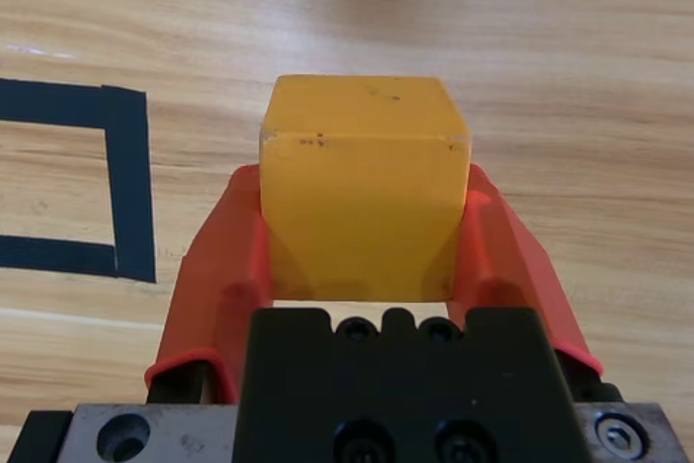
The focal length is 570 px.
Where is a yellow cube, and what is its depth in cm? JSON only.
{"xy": [364, 155], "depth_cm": 11.1}
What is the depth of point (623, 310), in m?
0.280
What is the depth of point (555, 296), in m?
0.097
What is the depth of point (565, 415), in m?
0.067
